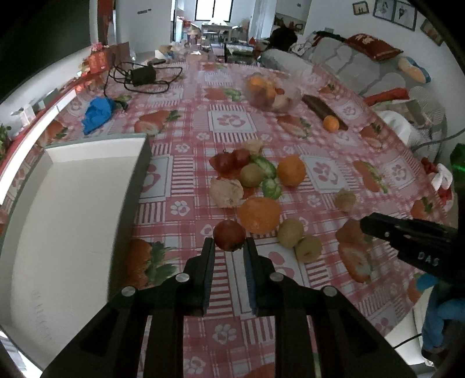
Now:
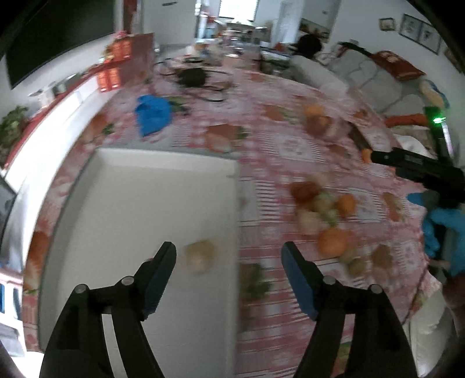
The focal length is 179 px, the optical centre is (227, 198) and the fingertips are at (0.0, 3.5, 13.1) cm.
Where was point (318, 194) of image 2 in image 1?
[251, 163]
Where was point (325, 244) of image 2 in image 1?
[247, 218]
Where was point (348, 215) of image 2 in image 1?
[295, 184]
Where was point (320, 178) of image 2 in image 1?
[259, 148]
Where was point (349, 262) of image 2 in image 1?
[296, 243]
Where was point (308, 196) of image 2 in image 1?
[230, 164]
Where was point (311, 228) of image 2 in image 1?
[224, 198]
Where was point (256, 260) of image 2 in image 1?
[157, 238]
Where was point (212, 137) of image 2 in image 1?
[142, 124]
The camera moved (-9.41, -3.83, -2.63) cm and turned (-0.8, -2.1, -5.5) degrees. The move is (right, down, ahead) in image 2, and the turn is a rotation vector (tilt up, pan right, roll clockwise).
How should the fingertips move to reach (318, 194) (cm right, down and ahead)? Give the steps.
In image 1: (251, 163)
Lens distortion: too large to triangulate
Depth by eye ≈ 23.5 cm
Right of the camera ≈ 13.0 cm
Down from the camera ≈ -0.5 cm
Offset = (right, down, depth) - fingertips = (13.0, -0.5, 23.5) - (0.0, 3.5, 13.1) = (13.0, -4.0, 10.4) cm
Between the fingers? no
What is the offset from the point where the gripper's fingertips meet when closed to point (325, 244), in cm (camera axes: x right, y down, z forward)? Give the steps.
In image 1: (247, 218)
Lens distortion: too large to triangulate
Depth by eye ≈ 18.6 cm
Right of the camera ≈ 11.7 cm
Down from the camera ≈ 5.5 cm
Offset = (right, down, depth) - fingertips = (11.7, 5.5, 18.6) - (0.0, 3.5, 13.1) = (11.7, 2.0, 5.5) cm
Between the fingers? no
